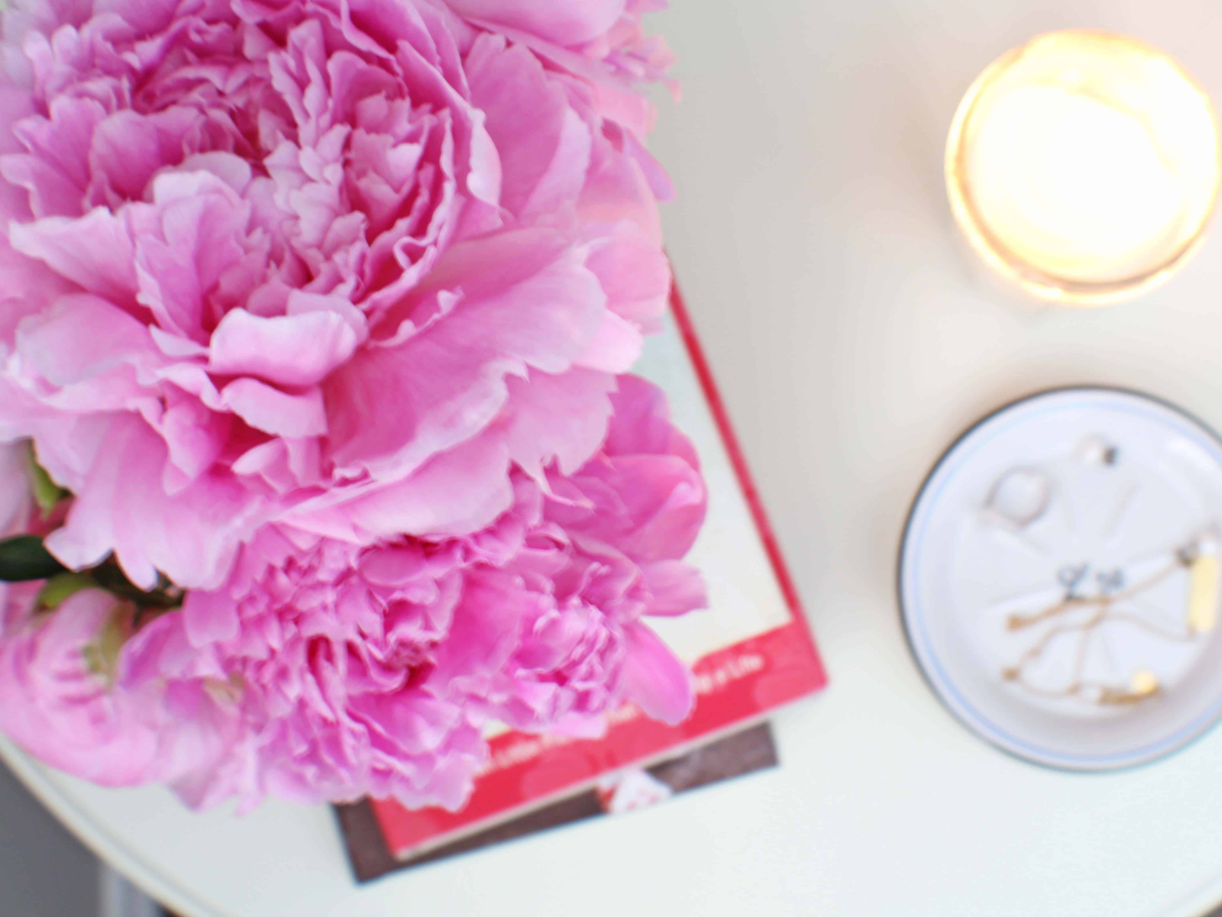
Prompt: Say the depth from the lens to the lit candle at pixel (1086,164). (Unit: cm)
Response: 40.5 centimeters

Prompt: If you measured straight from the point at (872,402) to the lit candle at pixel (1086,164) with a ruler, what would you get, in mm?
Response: 91 millimeters

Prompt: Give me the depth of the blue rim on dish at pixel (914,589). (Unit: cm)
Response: 41.3 centimeters

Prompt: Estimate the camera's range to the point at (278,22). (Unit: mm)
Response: 244 millimeters

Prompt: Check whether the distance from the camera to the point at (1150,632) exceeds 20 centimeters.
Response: yes

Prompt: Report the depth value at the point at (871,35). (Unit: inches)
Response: 16.7 inches

